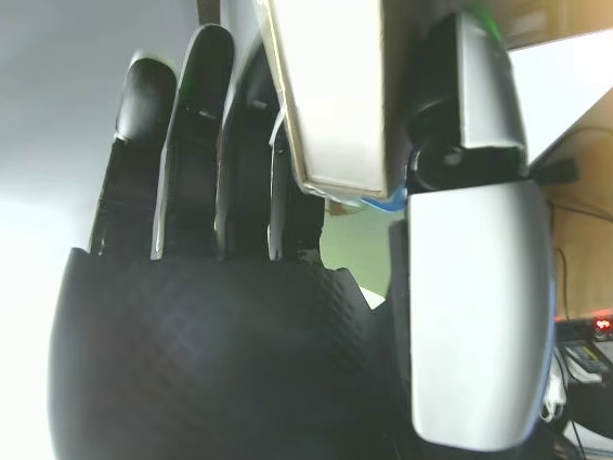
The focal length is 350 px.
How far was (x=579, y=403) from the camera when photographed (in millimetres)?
717

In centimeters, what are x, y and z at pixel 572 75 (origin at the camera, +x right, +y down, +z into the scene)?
(23.8, -13.9, 30.3)

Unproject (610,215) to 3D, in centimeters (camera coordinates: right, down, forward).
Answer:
(58.7, -2.8, 64.9)

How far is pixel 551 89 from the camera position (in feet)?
1.052

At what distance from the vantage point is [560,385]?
72.5cm

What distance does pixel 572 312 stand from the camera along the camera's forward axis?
621 millimetres

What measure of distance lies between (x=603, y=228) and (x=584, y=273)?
0.321ft

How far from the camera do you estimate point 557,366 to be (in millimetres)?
700

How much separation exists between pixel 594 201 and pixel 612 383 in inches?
14.38

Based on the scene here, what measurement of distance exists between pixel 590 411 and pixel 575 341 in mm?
245

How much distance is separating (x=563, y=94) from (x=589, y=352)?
1.719 ft

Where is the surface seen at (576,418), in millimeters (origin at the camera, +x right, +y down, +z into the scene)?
(598, 416, 722)

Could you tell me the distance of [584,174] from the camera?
751mm

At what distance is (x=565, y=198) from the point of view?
0.764m

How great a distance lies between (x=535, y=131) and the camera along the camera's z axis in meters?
0.360

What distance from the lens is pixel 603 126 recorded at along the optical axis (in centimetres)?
72.9

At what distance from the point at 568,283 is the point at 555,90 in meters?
0.490

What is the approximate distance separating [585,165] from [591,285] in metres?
0.308
